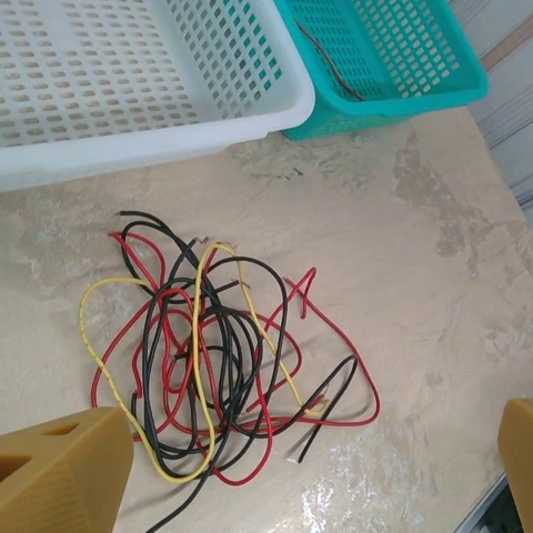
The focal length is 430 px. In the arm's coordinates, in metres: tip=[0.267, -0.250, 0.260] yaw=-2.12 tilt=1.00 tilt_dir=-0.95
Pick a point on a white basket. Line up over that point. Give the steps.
White basket: at (76, 88)
Where the gripper would land: (120, 445)
Error right in the image ≈ -0.082 m
Error up in the image ≈ 0.260 m
Image right, in the arm's axes = (cos(yaw), sin(yaw)) = (cos(-2.12), sin(-2.12)) = (-0.522, -0.853)
Image up, in the arm's axes = (-sin(yaw), cos(yaw)) = (0.853, -0.522)
Move = error right × image right + error up × image up = -0.082 × (-0.522, -0.853) + 0.260 × (0.853, -0.522) = (0.265, -0.066) m
New position = tip + move = (0.267, -0.250) + (0.265, -0.066) = (0.532, -0.316) m
Length of the move = √(0.265² + (-0.066)²) = 0.273 m
Already lined up (within 0.02 m)? 0.273 ≥ 0.02, so no
